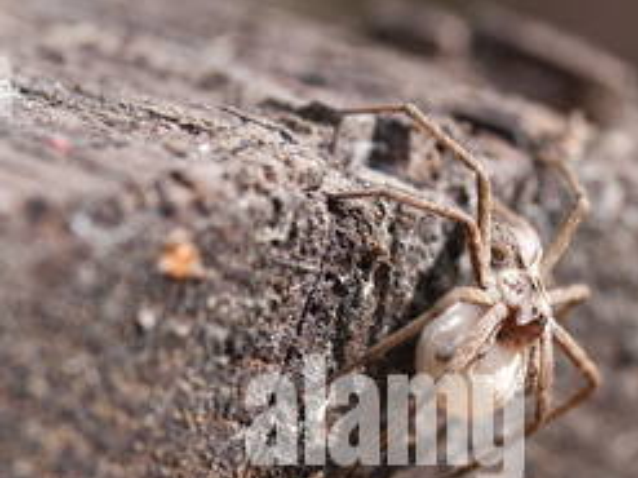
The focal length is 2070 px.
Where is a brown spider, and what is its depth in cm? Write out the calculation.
Position in the image: (499, 298)
Opposite edges: (411, 104), (541, 425)
Span in the image = √((541 − 411)² + (425 − 104)²) = 346 px
Real span ≈ 2.1 cm
Depth = focal length × real span / span in the image = 2070 × 2.1 / 346 = 12.6 cm
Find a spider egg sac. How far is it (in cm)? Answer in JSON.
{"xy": [476, 375], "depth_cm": 12.3}
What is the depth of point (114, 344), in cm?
10.4
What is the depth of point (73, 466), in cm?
10.5
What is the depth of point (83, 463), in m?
0.105
